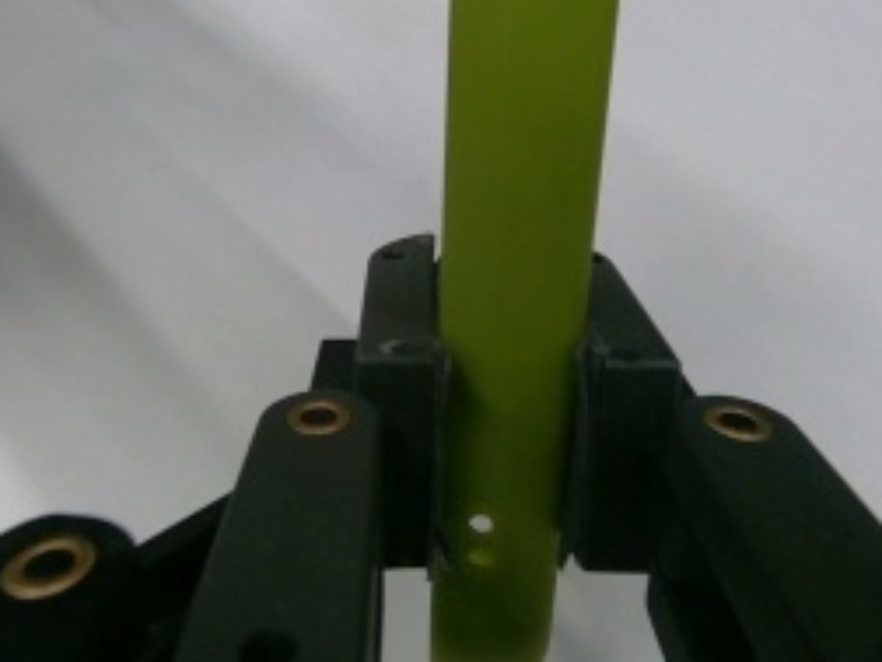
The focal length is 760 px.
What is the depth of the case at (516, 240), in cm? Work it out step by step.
Actual span ≈ 1.4 cm
Edges: (443, 237), (590, 243)
Apparent span = √((590 − 443)² + (243 − 237)²) = 147 px
Distance from the camera = focal length × actual span ÷ apparent span = 760 × 1.4 ÷ 147 = 7.2 cm
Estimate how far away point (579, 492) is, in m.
0.08
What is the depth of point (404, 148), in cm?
22.2
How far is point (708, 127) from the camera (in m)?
0.24
